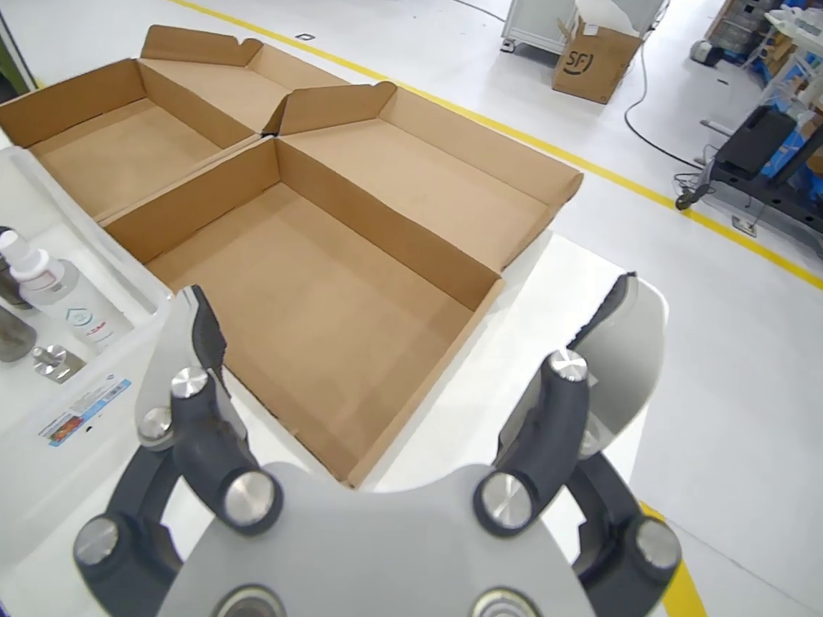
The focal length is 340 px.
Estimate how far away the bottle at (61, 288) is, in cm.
24.7
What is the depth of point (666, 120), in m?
2.110
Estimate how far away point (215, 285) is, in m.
0.361
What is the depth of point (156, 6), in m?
2.581
